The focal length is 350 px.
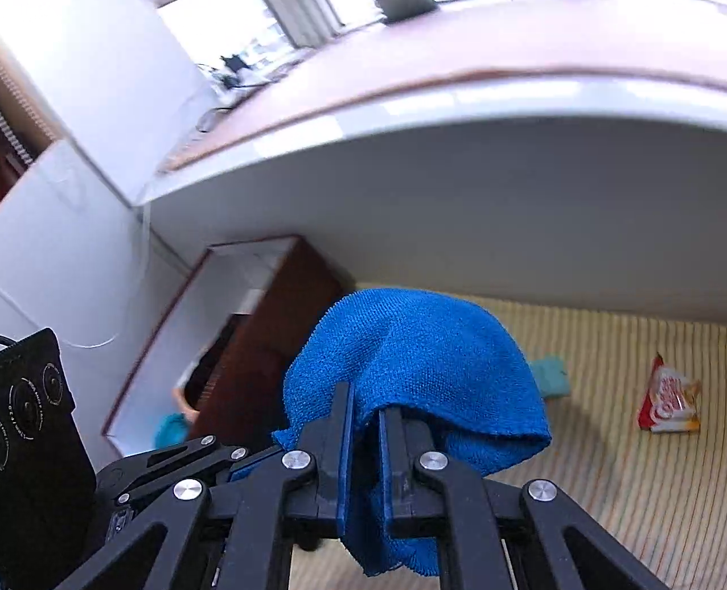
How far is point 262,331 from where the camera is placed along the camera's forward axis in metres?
0.321

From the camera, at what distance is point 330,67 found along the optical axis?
470mm

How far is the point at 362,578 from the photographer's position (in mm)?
215

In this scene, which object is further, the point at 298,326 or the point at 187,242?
the point at 187,242

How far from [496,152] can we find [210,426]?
30.8 centimetres

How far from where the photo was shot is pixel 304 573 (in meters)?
0.234

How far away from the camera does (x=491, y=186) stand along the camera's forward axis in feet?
0.735

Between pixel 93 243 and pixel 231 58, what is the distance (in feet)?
1.607

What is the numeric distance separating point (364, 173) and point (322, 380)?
0.195 metres

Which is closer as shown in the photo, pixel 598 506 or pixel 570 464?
pixel 598 506

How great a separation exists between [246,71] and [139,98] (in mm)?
237

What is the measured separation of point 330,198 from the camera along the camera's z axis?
308 millimetres

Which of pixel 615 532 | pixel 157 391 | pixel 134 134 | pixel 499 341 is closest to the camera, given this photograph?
pixel 499 341

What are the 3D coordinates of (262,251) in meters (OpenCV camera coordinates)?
(-0.123, -0.053, 0.414)

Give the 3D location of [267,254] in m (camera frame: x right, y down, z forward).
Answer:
(-0.117, -0.050, 0.418)

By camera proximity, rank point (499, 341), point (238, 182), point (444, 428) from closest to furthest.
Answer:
1. point (444, 428)
2. point (499, 341)
3. point (238, 182)

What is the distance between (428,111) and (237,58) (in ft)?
2.139

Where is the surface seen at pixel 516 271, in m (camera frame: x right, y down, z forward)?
(0.130, -0.021, 0.280)

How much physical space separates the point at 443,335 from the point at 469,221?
166mm

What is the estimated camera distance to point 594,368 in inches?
9.47

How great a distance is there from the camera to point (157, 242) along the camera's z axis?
1.870ft

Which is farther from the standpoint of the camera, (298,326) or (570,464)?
(298,326)

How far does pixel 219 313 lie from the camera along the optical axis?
479 millimetres
